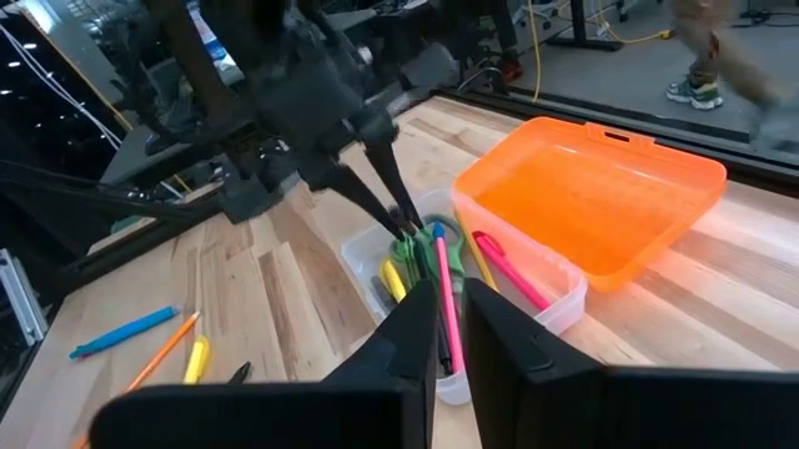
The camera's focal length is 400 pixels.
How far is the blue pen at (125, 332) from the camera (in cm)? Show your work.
Actual span ≈ 14.0 cm
Edge pixels: (70, 358), (177, 308)
Apparent span = √((177 - 70)² + (358 - 308)²) = 118 px
Distance = focal length × actual span / apparent span = 400 × 14.0 / 118 = 47.5 cm
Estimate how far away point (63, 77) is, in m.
2.797
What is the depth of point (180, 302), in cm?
50.9
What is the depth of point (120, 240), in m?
0.719
